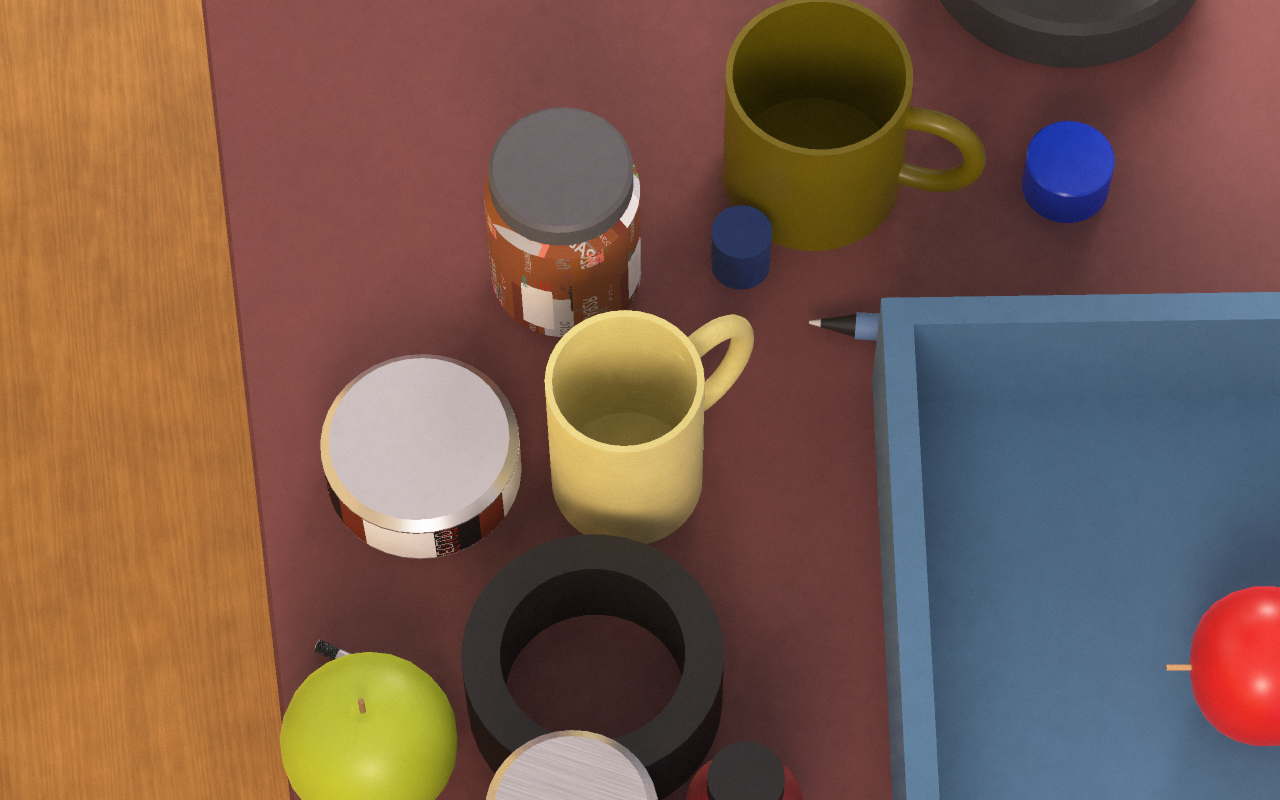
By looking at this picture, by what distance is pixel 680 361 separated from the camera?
1459 millimetres

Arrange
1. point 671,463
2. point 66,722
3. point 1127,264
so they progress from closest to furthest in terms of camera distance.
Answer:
point 671,463 → point 1127,264 → point 66,722

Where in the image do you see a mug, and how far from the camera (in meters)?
[629, 404], 1.519 meters

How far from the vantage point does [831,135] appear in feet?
5.211

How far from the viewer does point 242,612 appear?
2.296 metres

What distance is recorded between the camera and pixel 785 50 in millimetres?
1558

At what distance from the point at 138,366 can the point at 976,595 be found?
40.22 inches

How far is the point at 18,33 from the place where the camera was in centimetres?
250.1

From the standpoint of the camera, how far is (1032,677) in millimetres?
1469

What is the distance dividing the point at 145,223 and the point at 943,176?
100.2 cm

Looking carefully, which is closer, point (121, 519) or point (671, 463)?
point (671, 463)

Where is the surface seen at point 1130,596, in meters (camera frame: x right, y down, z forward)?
(0.209, 0.084, 1.485)

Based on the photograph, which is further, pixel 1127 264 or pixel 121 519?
pixel 121 519

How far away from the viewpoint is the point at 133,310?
94.42 inches

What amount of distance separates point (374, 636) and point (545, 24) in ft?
1.036

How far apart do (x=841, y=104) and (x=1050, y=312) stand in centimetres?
18.2

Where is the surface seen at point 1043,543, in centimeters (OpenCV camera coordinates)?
(17.3, 6.2, 149.7)

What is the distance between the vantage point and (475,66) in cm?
161.1
